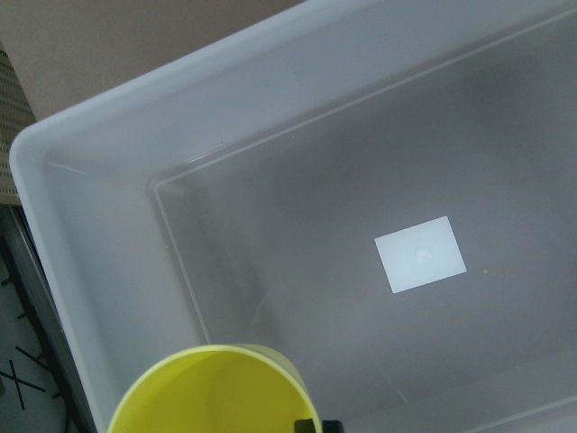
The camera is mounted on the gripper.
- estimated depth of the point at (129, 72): 283 mm
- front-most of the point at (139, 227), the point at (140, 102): the point at (140, 102)
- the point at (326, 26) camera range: 180 mm
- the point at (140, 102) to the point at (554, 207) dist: 229 mm
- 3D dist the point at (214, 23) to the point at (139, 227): 142 mm
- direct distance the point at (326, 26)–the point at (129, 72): 162 mm
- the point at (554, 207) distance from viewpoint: 240 mm
